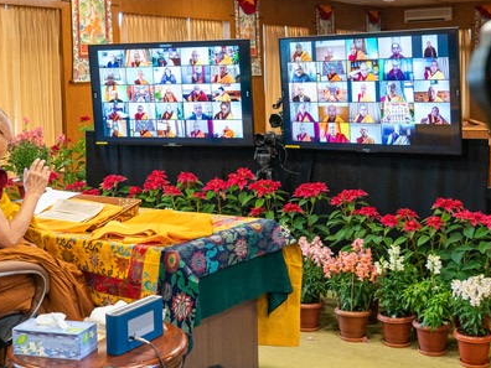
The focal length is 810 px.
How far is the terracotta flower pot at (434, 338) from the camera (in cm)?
373.6
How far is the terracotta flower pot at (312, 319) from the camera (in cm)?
416.8
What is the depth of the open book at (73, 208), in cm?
349.8
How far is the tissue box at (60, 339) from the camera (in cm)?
234.4
